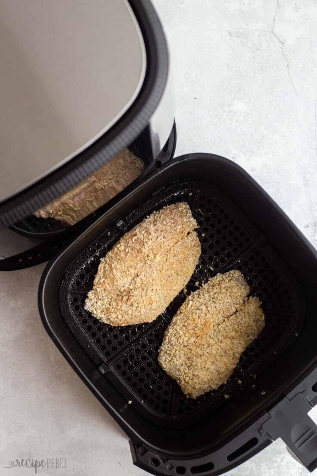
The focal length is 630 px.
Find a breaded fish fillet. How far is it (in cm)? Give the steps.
Position in the image: (146, 268)
Endpoints: (101, 320), (191, 213)
Size in the image = √((191 − 101)² + (320 − 213)²) = 140 px
Physical size ≈ 14.5 cm
Depth = focal length × physical size ÷ size in the image = 630 × 14.5 ÷ 140 = 65.2 cm
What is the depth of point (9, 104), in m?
0.466
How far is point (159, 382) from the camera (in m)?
0.654
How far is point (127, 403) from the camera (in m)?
0.642
